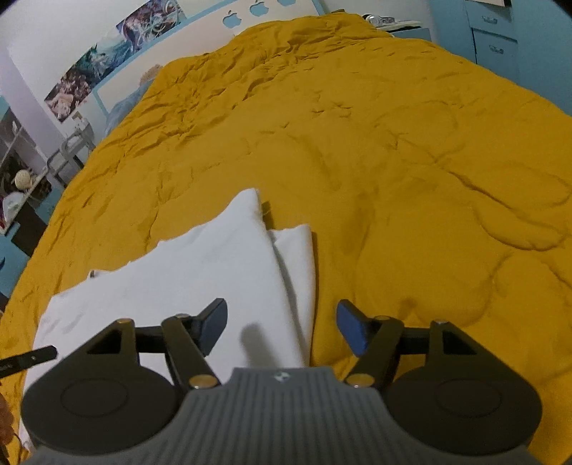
<question>does the bedspread at pixel <410, 161> exceed 20 inches in distance from the camera</question>
<answer>No</answer>
<question>Between the bedspread at pixel <410, 161> and pixel <154, 298>, what's the distance (inches)? Reply in plain English.</question>
<answer>Around 11.6 inches, point to point.</answer>
<question>farther from camera: pixel <336, 203> or pixel <471, 269>? Reply in plain English.</question>
<answer>Pixel <336, 203> is farther.</answer>
<question>Less than 10 inches from the camera: is that where pixel <479, 322> is?</question>
<answer>Yes</answer>
<question>What distance is pixel <154, 298> from the camera at (inches)? Reply in plain English.</question>
<answer>10.2 inches.</answer>
<question>Could you estimate how far pixel <388, 44> is from the camera (inches)? Reply in plain English.</question>
<answer>Pixel <388, 44> sits about 22.8 inches away.</answer>
